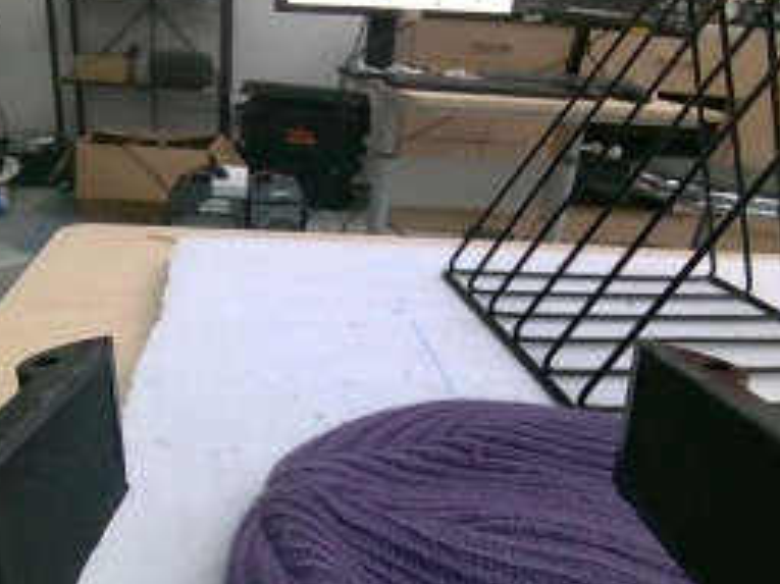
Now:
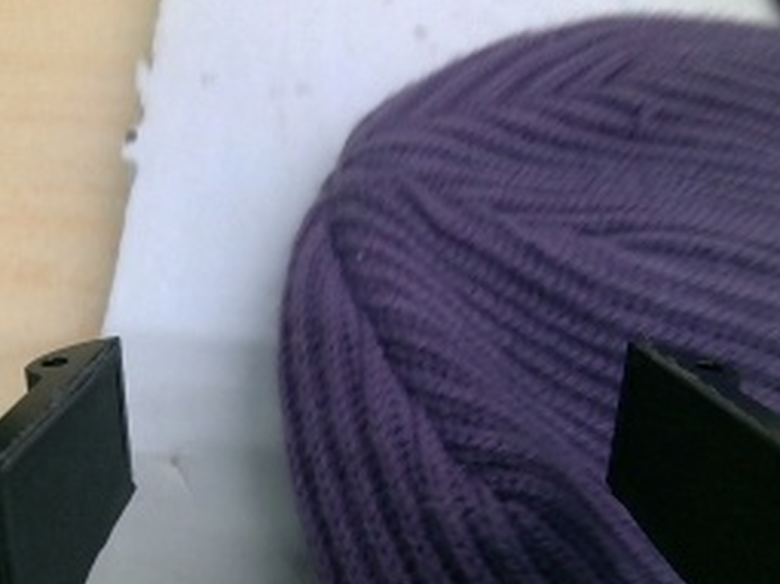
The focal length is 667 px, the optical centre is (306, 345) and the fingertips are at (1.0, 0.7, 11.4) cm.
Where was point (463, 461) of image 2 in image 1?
out of view
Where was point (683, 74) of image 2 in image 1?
[495, 429]
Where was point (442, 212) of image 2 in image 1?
[343, 509]
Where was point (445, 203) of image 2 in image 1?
[345, 504]
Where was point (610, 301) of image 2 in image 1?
[471, 563]
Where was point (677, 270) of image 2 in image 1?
[514, 542]
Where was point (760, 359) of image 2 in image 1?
out of view
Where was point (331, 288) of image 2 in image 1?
[265, 558]
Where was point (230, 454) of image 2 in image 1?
out of view
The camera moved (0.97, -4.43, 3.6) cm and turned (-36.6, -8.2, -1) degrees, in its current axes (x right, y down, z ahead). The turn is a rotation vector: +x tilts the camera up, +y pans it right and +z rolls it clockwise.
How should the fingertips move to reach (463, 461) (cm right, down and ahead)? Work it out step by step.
Same point in image 1: out of view, so can't triangulate
Depth by eye ≈ 10.8 cm
Right of the camera = (x - centre x) × depth / focal length = (463 - 306) × 10.8 / 667 = 2.5 cm
Down from the camera = (y - centre y) × depth / focal length = (461 - 345) × 10.8 / 667 = 1.9 cm
Offset = (right, down, depth) - fingertips = (2.5, 1.9, 10.8) - (1.0, 0.7, 11.4) = (1.5, 1.2, -0.6) cm
Between the fingers? yes
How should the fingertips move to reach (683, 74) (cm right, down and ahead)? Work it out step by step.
Same point in image 1: (495, 429)
Lens distortion: small
Corrected for the turn = (495, 429) rotated by (36.6, 8.2, 1) degrees = (645, -36)
Shift in y = -36 - 74 = -110 px
Pixels from centre = -36 - 345 = -381 px
Depth = (focal length × move down - pixels from centre × move ahead) / shift = (667 × (-4.43) - (-381) × 3.6) / (-110) = (-2954.81 - (-1371.6)) / (-110) = -1583.21 / (-110) = 14.4 cm
Right of the camera = (x - centre x) × depth / focal length = (683 - 306) × 14.4 / 667 = 8.1 cm
Down from the camera = (y - centre y) × depth / focal length = (74 - 345) × 14.4 / 667 = -5.9 cm
Offset = (right, down, depth) - fingertips = (8.1, -5.9, 14.4) - (1.0, 0.7, 11.4) = (7.1, -6.6, 3.0) cm
Between the fingers? no
